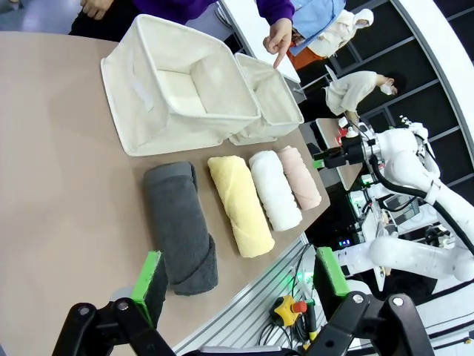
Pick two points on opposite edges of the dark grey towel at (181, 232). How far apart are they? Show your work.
Real size ≈ 19.9 cm
Edge pixels: (163, 166), (198, 293)
Apparent size = sqrt((198 - 163)^2 + (293 - 166)^2) = 132 px
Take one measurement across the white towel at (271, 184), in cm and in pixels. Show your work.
Real size ≈ 20.8 cm
Edge pixels: (259, 152), (289, 228)
Apparent size = sqrt((289 - 259)^2 + (228 - 152)^2) = 82 px
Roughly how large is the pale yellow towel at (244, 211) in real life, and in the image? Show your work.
Real size ≈ 21.1 cm
Edge pixels: (224, 157), (261, 255)
Apparent size = sqrt((261 - 224)^2 + (255 - 157)^2) = 105 px
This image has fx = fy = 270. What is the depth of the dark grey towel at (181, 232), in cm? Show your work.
Depth = focal length * real size / apparent size = 270 * 19.9 / 132 = 40.7 cm
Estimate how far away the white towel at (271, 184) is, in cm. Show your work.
Depth = focal length * real size / apparent size = 270 * 20.8 / 82 = 68.5 cm
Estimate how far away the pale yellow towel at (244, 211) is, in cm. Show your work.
Depth = focal length * real size / apparent size = 270 * 21.1 / 105 = 54.3 cm
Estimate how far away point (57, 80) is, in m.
0.360
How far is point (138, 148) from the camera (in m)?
0.433
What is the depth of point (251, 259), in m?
0.586
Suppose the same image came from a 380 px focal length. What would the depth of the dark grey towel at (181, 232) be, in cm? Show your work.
Depth = focal length * real size / apparent size = 380 * 19.9 / 132 = 57.3 cm
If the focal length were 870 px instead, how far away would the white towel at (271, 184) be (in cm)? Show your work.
Depth = focal length * real size / apparent size = 870 * 20.8 / 82 = 220.7 cm
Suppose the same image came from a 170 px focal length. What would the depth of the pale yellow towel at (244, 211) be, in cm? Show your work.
Depth = focal length * real size / apparent size = 170 * 21.1 / 105 = 34.2 cm
